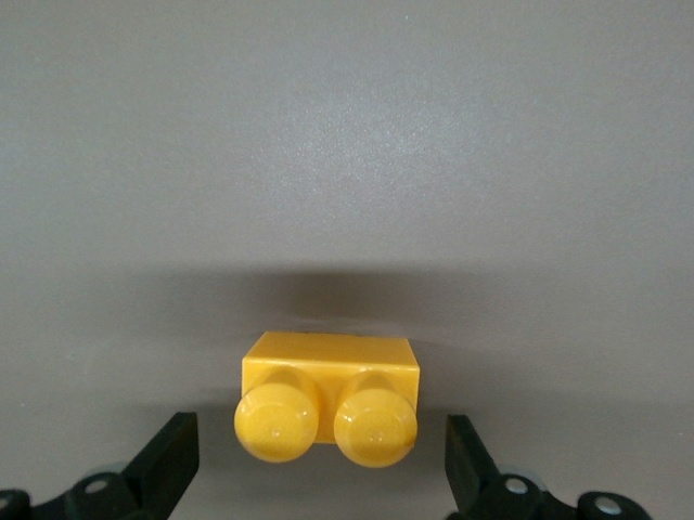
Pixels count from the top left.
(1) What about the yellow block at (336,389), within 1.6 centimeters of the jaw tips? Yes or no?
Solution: No.
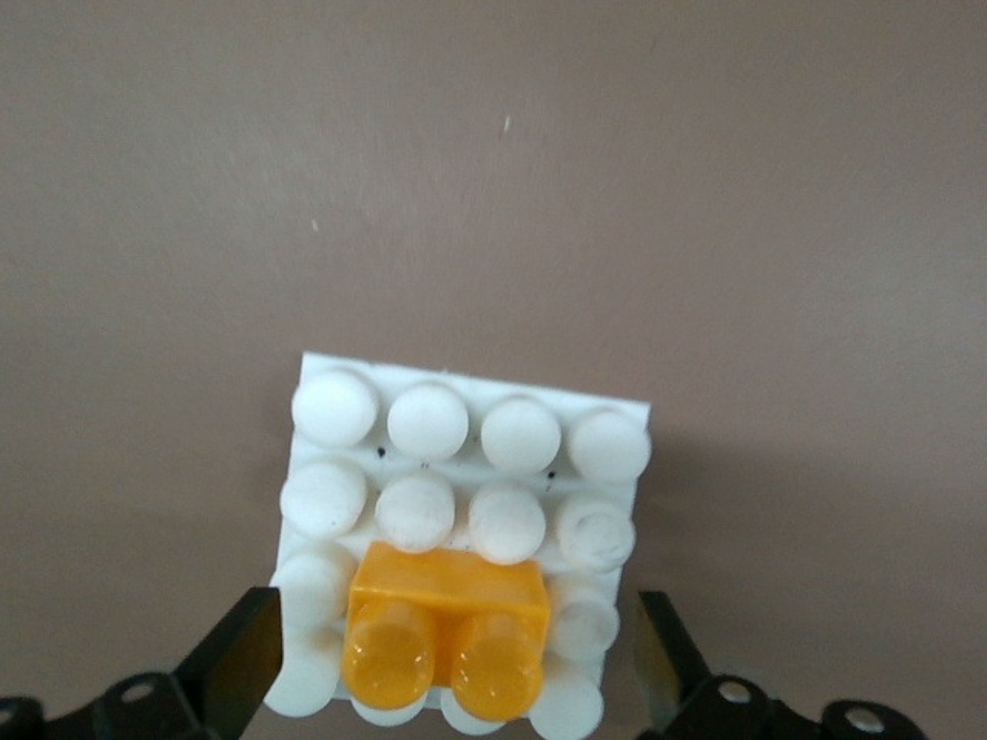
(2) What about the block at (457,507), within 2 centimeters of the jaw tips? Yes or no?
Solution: No.
